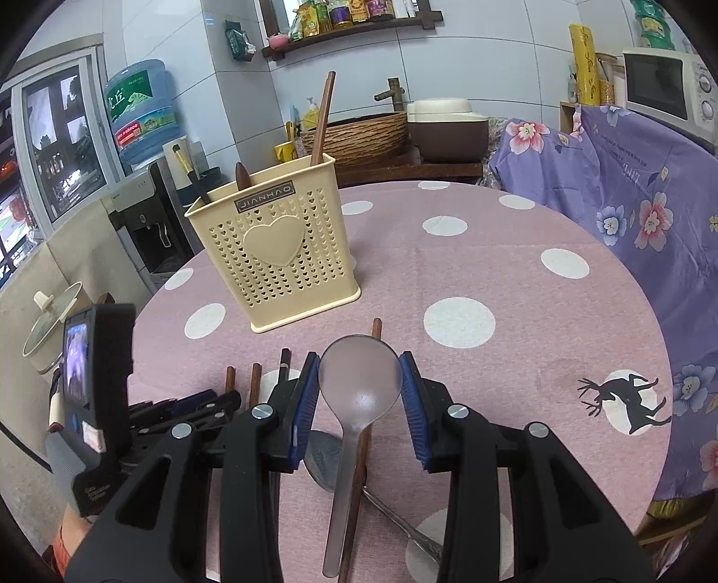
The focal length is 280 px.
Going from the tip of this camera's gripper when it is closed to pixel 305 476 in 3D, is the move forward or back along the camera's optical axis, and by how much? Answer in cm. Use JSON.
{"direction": "forward", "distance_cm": 3.7}

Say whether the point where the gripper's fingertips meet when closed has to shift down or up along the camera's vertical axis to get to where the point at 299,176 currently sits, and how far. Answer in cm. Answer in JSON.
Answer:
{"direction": "up", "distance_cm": 13.2}

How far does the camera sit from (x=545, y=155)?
0.556 metres

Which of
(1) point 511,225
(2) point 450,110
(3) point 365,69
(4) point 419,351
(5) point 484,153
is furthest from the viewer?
(3) point 365,69

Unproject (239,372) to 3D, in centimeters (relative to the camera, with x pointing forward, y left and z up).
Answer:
(25.6, 12.4, -8.5)

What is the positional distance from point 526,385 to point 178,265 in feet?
3.619

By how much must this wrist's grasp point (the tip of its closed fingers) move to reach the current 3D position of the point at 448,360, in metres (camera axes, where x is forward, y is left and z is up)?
(0.095, -0.075, -0.025)

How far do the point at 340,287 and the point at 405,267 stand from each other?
3.61 inches

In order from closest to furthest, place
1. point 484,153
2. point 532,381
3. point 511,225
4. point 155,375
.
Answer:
1. point 532,381
2. point 155,375
3. point 511,225
4. point 484,153

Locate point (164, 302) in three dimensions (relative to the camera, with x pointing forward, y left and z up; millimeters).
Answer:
(401, 347, -22)

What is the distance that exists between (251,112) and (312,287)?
0.985 m

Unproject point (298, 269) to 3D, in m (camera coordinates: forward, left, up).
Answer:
(0.268, 0.061, 0.019)

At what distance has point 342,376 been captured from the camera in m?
0.112

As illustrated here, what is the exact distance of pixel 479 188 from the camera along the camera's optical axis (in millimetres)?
508

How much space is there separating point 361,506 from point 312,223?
23.3 cm

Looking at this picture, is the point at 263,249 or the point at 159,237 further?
the point at 159,237

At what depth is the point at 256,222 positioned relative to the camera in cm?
22.6

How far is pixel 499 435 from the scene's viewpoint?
0.065 metres

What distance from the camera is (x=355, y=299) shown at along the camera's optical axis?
12.17 inches

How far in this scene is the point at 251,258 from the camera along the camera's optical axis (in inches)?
9.64

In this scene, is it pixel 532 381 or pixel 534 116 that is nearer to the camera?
pixel 532 381

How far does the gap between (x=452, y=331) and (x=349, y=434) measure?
0.174 m

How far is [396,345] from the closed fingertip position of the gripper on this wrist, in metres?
0.125

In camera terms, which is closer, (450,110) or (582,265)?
(582,265)

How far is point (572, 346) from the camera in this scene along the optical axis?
0.197m

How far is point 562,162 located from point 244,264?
808mm

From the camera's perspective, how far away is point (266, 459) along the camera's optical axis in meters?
0.061
